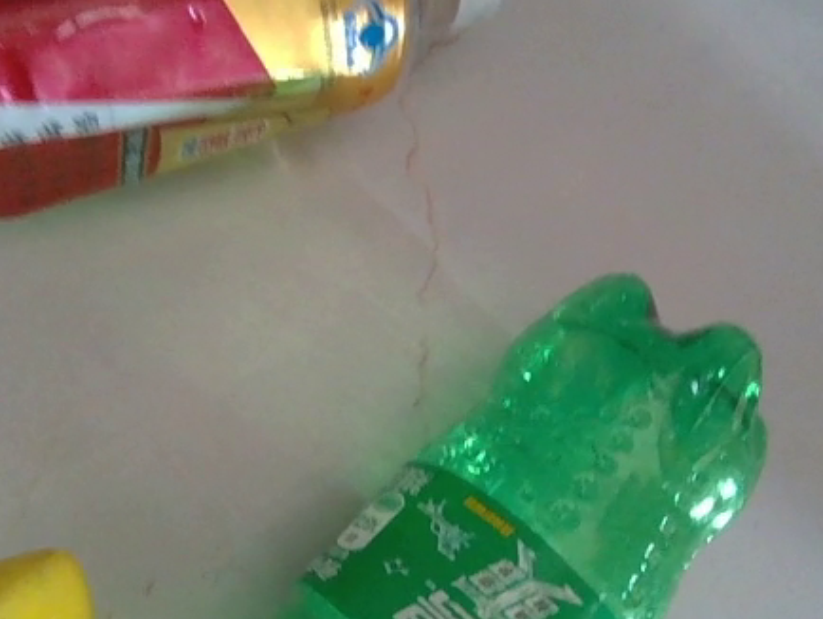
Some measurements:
**Making a two-panel strip of the green bottle at (543, 578) and the red-and-gold bottle at (146, 27) arranged as they are in the photo, which panel goes on the left, the green bottle at (543, 578) or the red-and-gold bottle at (146, 27)?
A: the green bottle
B: the red-and-gold bottle**
B

**If a robot that mixes up left and right were told to grab the one on the right in this view, which of the green bottle at (543, 578) or the red-and-gold bottle at (146, 27) would it grab?
A: the green bottle
B: the red-and-gold bottle**
B

**With y pointing up, when moving the mouse from the red-and-gold bottle at (146, 27) to the green bottle at (543, 578), is the vertical offset negative or positive?
A: negative
B: positive**
A

